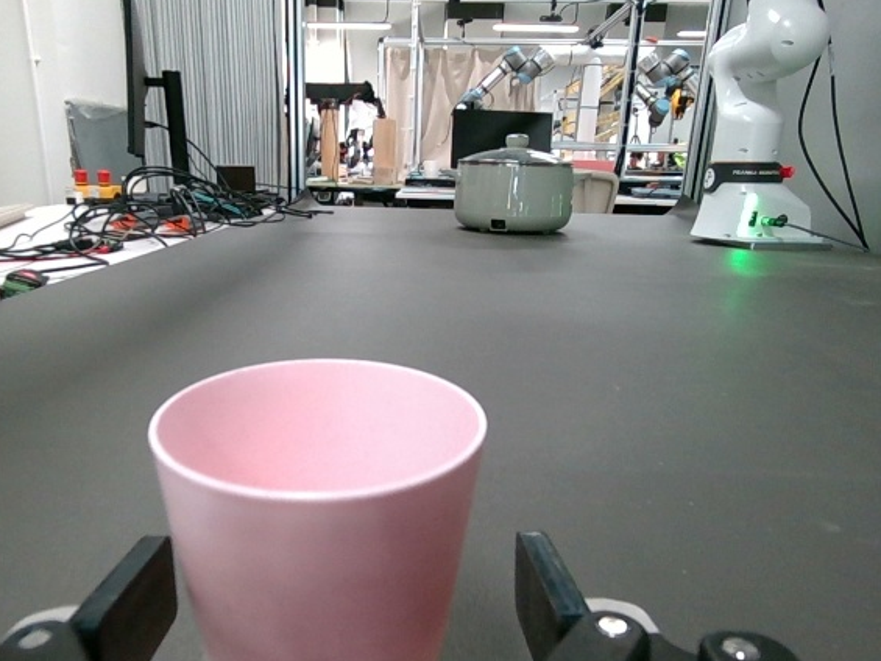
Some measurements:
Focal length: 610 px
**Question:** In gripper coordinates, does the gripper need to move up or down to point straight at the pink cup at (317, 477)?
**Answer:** Up

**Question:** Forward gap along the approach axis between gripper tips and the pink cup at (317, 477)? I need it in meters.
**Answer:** Around 0.009 meters

